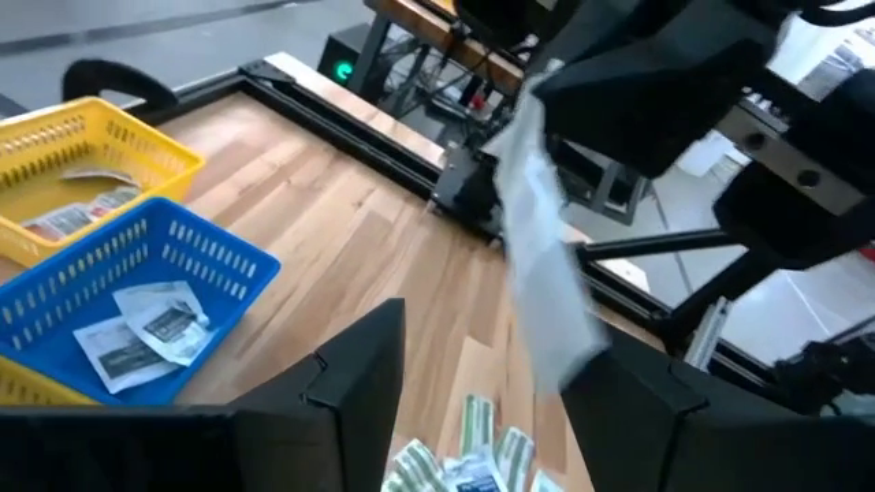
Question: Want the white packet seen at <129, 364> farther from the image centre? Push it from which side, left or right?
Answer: Right

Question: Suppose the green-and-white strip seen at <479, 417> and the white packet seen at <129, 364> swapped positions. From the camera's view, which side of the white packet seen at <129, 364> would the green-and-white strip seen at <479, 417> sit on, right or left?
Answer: Left

